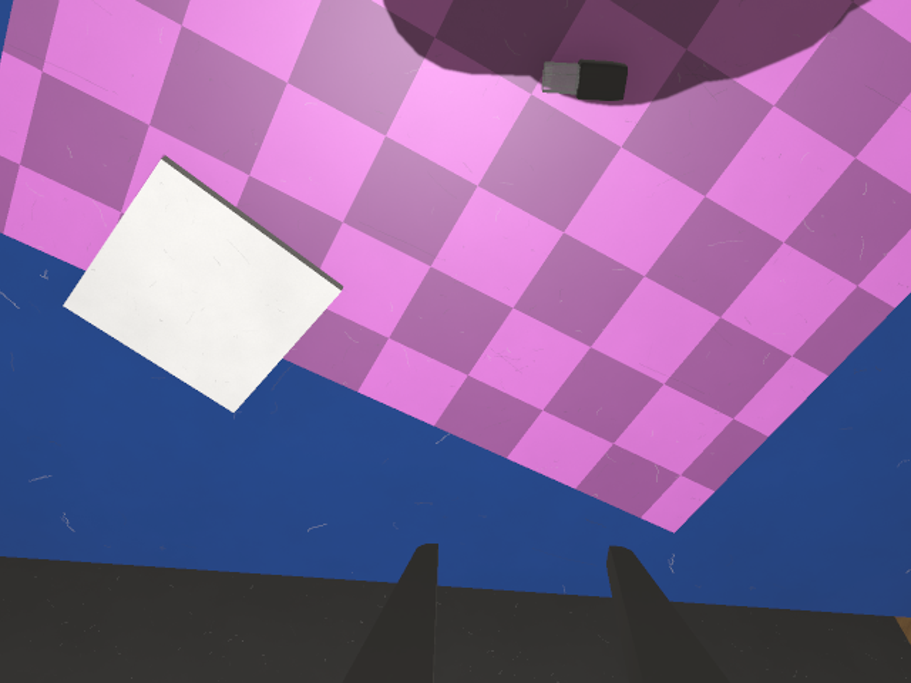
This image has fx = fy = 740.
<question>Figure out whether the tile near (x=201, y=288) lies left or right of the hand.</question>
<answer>left</answer>
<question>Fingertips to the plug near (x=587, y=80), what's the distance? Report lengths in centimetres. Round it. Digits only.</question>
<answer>26</answer>
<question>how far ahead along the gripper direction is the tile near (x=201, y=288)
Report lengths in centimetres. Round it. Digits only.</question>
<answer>26</answer>
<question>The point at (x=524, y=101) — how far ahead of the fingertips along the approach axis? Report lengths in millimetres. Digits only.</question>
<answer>267</answer>
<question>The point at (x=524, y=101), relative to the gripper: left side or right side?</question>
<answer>right</answer>
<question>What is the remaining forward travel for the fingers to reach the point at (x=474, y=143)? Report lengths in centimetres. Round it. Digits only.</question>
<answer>27</answer>
